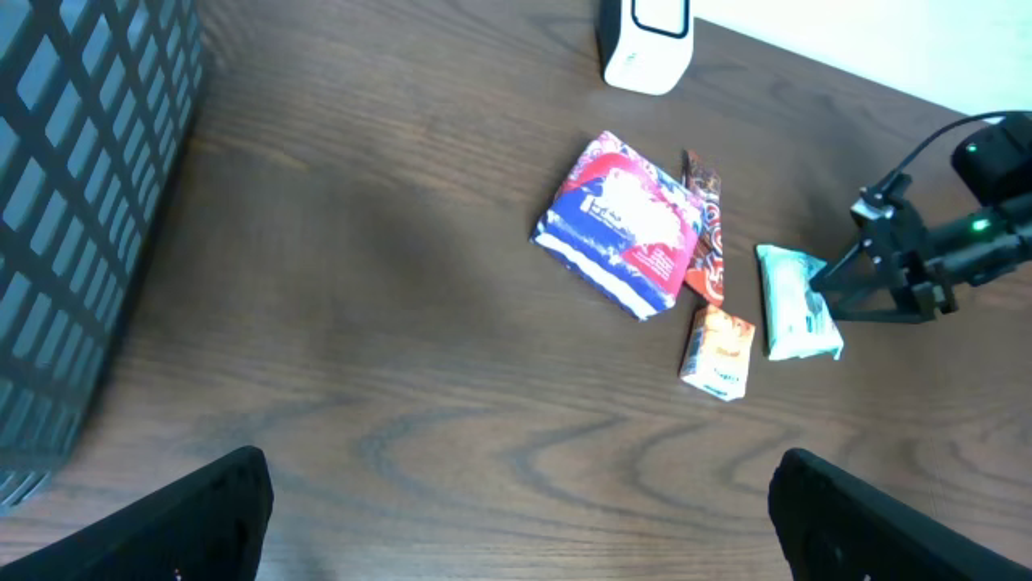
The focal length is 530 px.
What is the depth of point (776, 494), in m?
0.09
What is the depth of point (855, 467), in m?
0.53
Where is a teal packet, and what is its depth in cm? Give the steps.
Pixel: (803, 336)
Edges: (794, 251), (807, 357)
Size in the image = sqrt((807 - 794)^2 + (357 - 251)^2) = 107 px
Real size ≈ 11.2 cm
Distance = focal length * real size / size in the image = 530 * 11.2 / 107 = 55.5 cm
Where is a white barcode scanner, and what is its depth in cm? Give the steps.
Pixel: (647, 26)
Edges: (600, 47), (692, 47)
Size in the image = 692 - 600 = 92 px
Real size ≈ 9.5 cm
Distance = focal length * real size / size in the image = 530 * 9.5 / 92 = 54.7 cm
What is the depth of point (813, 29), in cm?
69.0
